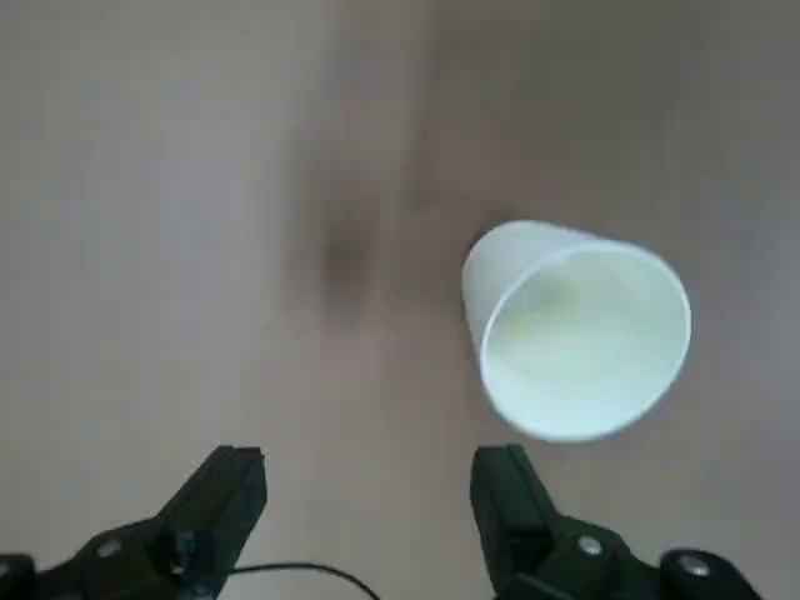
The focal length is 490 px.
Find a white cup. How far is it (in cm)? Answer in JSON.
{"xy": [576, 330], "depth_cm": 23.0}
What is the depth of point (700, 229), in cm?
24.5
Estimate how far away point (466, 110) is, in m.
0.213
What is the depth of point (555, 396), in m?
0.200
